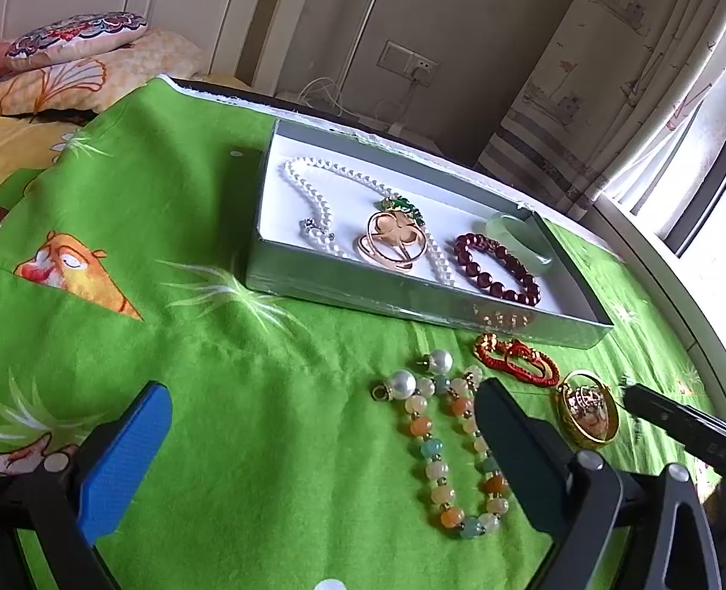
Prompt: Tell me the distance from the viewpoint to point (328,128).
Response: approximately 0.391 m

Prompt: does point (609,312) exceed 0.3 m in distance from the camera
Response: yes

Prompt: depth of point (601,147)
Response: approximately 0.645 m

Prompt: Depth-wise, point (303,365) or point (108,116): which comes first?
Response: point (303,365)

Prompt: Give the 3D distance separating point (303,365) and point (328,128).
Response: approximately 0.322 m

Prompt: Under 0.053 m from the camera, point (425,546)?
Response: no

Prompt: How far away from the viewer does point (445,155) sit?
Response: approximately 1.159 m

